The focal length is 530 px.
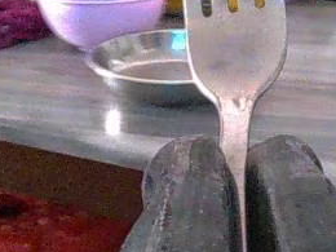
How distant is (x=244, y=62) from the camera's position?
4.55 inches

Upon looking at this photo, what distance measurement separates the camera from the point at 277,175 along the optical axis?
82mm

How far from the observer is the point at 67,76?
0.51 meters

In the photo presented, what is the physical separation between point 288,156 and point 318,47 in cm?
52.7

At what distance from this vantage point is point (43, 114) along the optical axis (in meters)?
0.43

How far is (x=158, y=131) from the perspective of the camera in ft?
1.30

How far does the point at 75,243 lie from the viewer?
71.3 cm

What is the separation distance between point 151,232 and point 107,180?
329mm

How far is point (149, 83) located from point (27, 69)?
0.18 m

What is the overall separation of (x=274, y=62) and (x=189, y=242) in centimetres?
6.1

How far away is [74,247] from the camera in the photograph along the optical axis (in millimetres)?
713

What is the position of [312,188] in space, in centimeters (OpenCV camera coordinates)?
(2.1, 0.9, 7.6)

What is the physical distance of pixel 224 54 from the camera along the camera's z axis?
11.7cm

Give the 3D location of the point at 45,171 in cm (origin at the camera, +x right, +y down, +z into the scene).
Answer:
(-9.7, 3.6, 41.9)

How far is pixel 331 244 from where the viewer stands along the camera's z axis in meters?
0.06

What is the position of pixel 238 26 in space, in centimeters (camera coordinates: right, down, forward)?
(1.6, -2.3, 12.0)

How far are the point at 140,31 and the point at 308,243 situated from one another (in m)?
0.50
